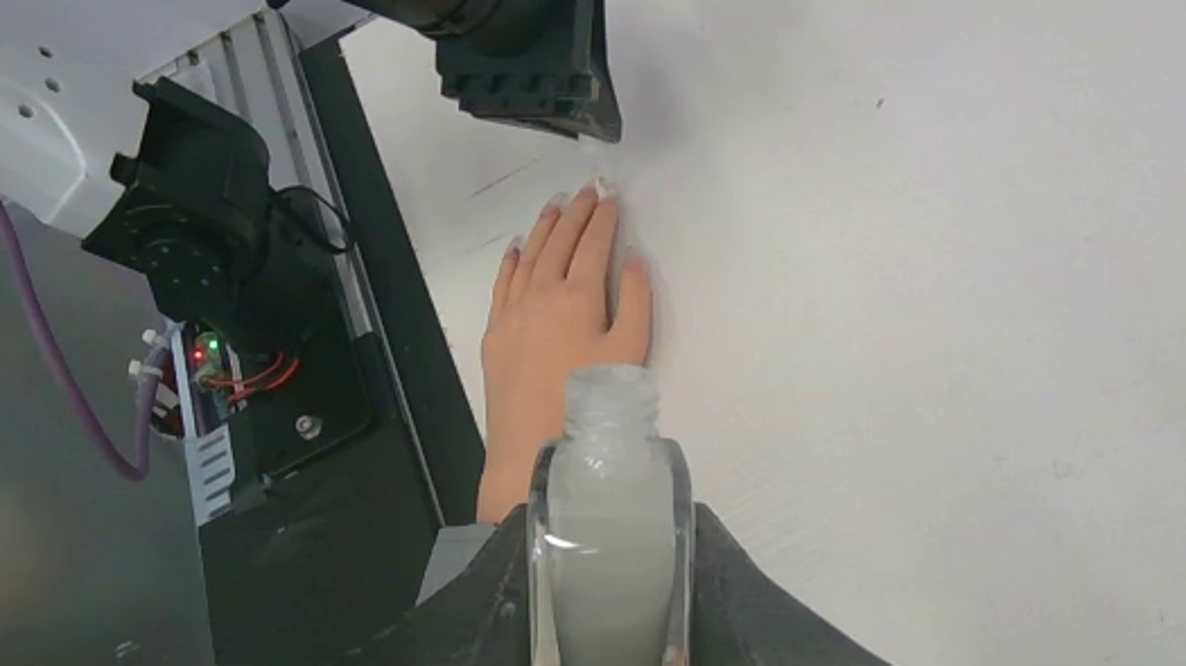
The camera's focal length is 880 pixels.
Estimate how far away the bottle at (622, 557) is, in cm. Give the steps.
Real size ≈ 2.1 cm
Edge pixels: (532, 557), (690, 557)
Apparent size = 690 - 532 = 158 px
Depth = focal length * real size / apparent size = 880 * 2.1 / 158 = 11.7 cm
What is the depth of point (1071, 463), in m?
0.369
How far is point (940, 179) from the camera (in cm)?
44.9
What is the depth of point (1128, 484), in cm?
36.0
